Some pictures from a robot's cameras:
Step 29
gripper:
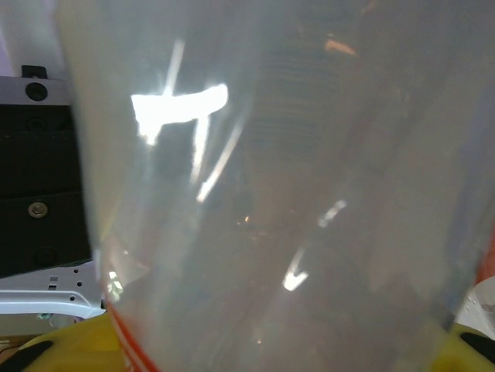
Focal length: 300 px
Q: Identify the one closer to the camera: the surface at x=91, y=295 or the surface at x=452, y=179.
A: surface at x=452, y=179
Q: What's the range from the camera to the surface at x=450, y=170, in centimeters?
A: 17.2
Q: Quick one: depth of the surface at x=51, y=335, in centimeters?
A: 6.7
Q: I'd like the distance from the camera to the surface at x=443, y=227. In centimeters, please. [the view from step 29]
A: 16.8
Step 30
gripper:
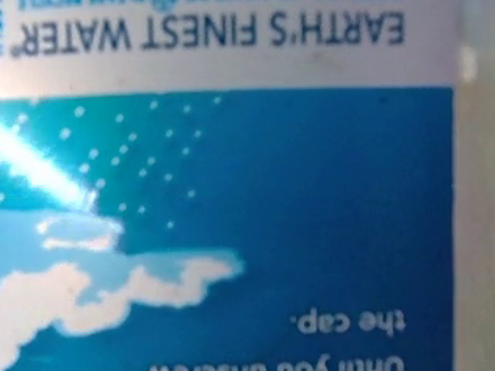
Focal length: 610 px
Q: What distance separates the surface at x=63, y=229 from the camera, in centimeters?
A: 4.3
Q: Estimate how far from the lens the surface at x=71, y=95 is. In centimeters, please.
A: 4.4
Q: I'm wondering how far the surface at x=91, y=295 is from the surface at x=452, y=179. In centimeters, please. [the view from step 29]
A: 43.1
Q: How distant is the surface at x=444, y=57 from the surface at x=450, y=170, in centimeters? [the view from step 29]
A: 6.6
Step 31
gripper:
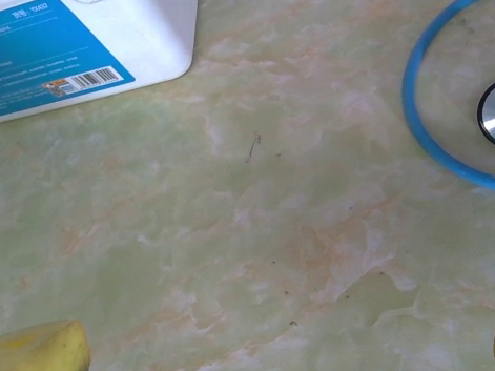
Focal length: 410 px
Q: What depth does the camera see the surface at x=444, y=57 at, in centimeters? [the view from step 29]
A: 17.4
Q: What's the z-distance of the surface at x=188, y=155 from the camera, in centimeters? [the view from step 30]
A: 4.5
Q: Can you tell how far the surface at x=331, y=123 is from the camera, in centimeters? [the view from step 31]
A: 30.5
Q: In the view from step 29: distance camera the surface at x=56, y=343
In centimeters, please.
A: 6.3
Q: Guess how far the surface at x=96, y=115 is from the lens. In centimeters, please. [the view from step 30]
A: 4.4
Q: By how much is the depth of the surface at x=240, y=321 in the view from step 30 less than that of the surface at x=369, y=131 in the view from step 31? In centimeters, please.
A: 24.6
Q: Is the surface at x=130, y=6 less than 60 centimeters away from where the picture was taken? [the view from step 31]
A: Yes
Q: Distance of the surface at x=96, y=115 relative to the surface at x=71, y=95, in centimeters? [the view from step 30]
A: 0.2
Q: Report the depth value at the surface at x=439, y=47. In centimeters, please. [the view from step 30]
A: 4.7
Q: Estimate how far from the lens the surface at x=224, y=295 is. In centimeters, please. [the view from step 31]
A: 27.7
